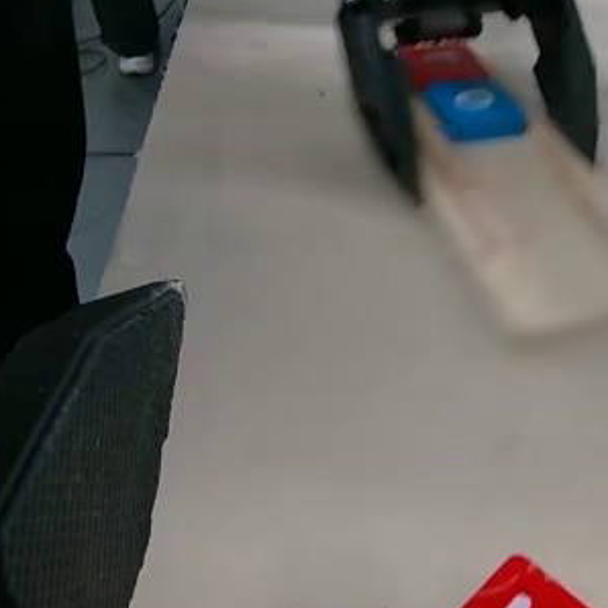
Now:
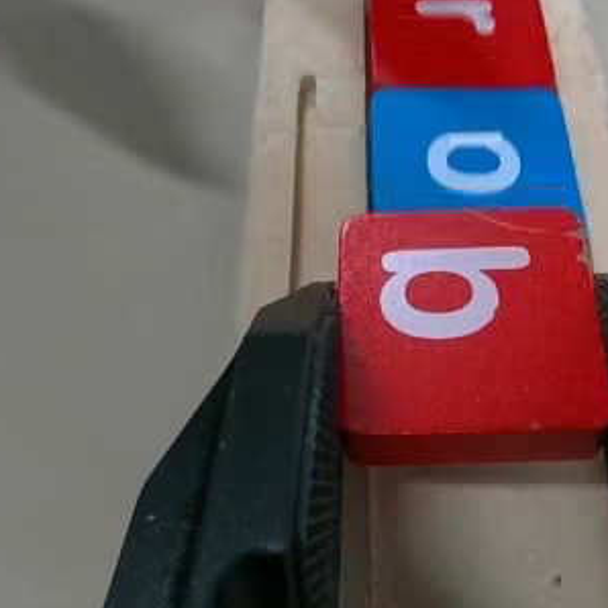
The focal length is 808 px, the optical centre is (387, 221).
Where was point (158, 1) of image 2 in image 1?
[336, 209]
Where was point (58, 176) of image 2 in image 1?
[332, 301]
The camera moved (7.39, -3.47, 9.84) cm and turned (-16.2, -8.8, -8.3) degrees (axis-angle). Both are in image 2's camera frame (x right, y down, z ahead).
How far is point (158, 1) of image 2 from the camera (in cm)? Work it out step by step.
Same point in image 1: (336, 209)
Lens distortion: small
With the camera's turn undone = (336, 209) rotated by (16.2, 8.8, 8.3) degrees = (481, -25)
Shift in x = 481 - 158 = 323 px
Pixels from centre = 481 - 387 = 94 px
Depth = (focal length × move right - pixels from centre × move ahead) / shift = (808 × 7.39 - 94 × 9.84) / 323 = (5971.12 - 924.96) / 323 = 5046.16 / 323 = 15.6 cm
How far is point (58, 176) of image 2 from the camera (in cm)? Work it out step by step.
Same point in image 1: (332, 301)
Lens distortion: small
With the camera's turn undone = (332, 301) rotated by (16.2, 8.8, 8.3) degrees = (463, 71)
Shift in x = 463 - 58 = 405 px
Pixels from centre = 463 - 387 = 76 px
Depth = (focal length × move right - pixels from centre × move ahead) / shift = (808 × 7.39 - 76 × 9.84) / 405 = (5971.12 - 747.84) / 405 = 5223.28 / 405 = 12.9 cm
